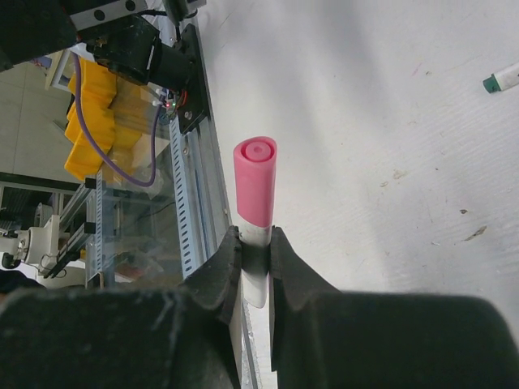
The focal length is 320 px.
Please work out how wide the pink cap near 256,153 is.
1.1 centimeters.

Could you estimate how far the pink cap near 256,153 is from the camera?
8.5 centimeters.

